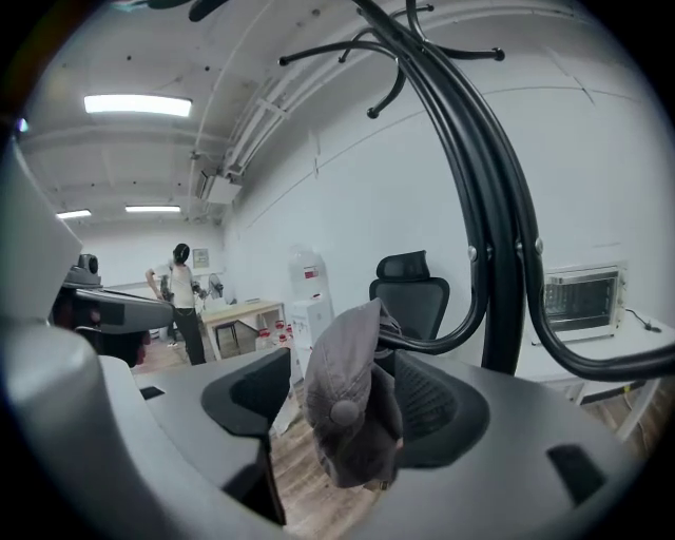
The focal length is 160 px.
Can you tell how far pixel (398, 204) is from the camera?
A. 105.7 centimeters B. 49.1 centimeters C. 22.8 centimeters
A.
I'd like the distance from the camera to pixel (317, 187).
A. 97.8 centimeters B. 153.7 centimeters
B.
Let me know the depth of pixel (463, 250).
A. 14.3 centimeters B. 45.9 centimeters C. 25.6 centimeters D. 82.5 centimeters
D.
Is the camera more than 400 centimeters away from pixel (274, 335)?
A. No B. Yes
A.
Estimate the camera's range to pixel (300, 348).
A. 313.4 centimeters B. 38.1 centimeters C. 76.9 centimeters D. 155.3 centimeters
D.
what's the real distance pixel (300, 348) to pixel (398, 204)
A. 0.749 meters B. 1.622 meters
B.
